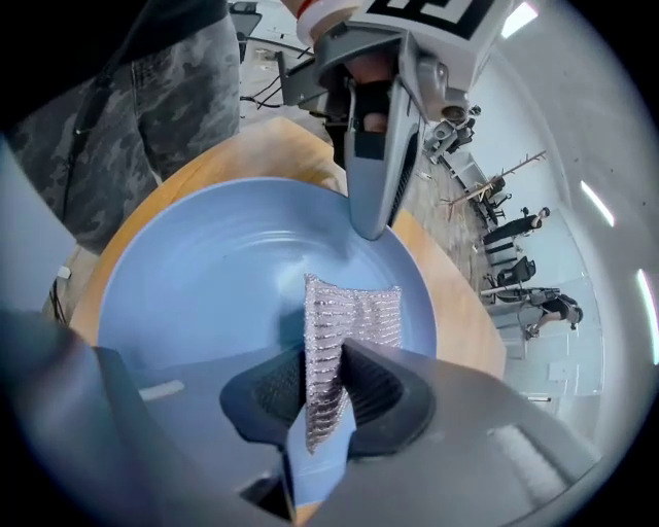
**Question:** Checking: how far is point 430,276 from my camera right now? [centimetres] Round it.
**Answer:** 21 cm.

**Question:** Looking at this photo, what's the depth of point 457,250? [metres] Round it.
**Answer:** 1.96 m.

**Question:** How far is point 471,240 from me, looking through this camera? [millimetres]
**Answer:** 2412 mm.

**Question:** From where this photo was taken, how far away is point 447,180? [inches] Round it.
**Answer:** 107 in.

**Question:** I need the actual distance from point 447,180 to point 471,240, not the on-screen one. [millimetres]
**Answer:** 1426 mm.

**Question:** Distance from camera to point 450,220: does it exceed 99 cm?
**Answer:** Yes.

